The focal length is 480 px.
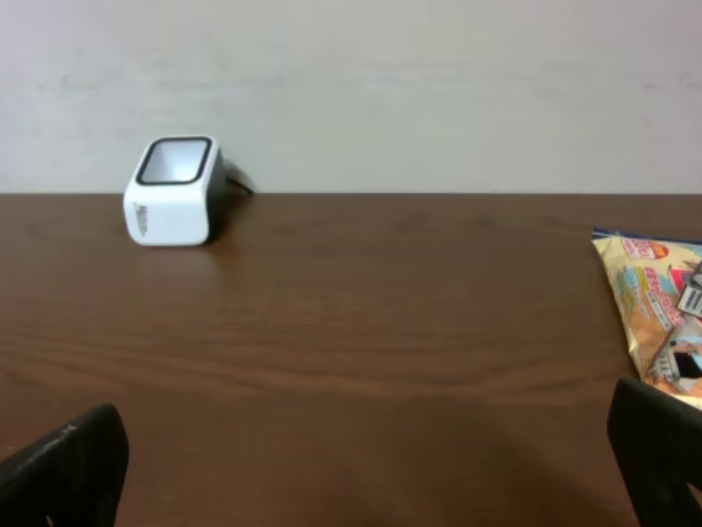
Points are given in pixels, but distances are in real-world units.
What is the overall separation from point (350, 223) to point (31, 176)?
45.9 cm

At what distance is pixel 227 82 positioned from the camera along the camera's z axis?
1.843 ft

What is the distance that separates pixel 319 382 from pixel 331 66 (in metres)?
0.37

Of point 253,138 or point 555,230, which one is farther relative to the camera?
point 253,138

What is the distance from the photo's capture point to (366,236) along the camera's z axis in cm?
51.7

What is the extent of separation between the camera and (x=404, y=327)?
1.260 feet

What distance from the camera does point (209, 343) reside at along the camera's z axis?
376 millimetres

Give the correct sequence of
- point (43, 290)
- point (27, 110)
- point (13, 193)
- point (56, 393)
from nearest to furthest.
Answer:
point (56, 393), point (43, 290), point (27, 110), point (13, 193)

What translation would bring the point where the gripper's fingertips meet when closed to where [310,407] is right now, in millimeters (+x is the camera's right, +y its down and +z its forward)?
(-27, 62, 222)

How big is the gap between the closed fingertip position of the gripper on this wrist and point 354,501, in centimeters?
19.0

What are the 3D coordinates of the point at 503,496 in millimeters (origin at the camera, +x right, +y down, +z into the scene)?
(83, 127, 257)

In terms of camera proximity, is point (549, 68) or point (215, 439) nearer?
point (215, 439)

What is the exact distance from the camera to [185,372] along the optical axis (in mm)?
349

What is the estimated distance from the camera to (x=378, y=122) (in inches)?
22.29

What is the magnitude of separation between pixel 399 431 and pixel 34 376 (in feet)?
0.89

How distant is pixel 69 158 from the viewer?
2.073ft

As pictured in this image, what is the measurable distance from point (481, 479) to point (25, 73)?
0.67 m

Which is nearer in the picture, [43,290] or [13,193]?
[43,290]

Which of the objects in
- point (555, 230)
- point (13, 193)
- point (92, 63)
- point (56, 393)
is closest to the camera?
point (56, 393)

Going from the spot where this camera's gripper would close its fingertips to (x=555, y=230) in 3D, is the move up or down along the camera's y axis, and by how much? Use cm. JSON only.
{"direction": "up", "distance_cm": 7.0}

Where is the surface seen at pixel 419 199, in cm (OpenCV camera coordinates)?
(8.6, -8.0, 59.5)

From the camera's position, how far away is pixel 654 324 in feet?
1.08

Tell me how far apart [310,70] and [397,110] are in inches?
4.31

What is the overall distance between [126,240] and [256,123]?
206 millimetres

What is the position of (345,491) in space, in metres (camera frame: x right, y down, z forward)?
(-0.003, 0.127, 0.264)

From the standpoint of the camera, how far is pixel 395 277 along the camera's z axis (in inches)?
17.57

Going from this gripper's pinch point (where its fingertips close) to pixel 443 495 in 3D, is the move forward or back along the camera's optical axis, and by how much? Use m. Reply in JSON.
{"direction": "forward", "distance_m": 0.164}
